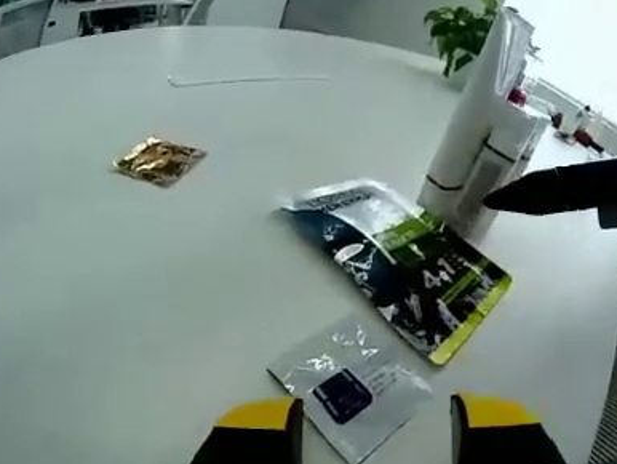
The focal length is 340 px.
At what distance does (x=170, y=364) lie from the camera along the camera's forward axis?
145 millimetres

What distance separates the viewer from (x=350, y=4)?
8.855ft

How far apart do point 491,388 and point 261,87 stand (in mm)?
466

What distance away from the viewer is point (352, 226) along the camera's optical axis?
0.242 meters

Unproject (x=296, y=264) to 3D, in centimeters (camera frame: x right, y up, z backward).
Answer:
(-0.8, -2.0, -21.1)

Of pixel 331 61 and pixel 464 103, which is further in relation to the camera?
pixel 331 61

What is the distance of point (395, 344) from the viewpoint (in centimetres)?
17.6

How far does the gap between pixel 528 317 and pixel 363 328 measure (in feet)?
0.440

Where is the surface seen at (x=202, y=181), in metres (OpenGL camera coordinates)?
(-0.086, 0.040, -0.259)

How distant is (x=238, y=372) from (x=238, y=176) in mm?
167

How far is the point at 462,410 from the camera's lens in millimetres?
82

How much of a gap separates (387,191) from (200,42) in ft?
2.066

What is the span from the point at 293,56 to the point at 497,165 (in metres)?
0.593

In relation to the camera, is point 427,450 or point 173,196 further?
point 173,196

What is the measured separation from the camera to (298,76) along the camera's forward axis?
55.1 centimetres

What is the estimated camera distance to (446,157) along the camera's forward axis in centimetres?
25.0

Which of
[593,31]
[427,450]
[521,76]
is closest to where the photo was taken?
[427,450]

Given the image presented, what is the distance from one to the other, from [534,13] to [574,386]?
8.635ft

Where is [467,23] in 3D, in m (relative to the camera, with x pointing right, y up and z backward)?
(0.442, 0.644, -0.799)

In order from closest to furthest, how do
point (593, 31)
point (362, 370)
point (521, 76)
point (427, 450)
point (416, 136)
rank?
point (427, 450) → point (362, 370) → point (521, 76) → point (416, 136) → point (593, 31)

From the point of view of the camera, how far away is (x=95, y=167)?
248 millimetres

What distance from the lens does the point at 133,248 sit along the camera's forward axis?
193 mm

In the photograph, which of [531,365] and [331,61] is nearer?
[531,365]
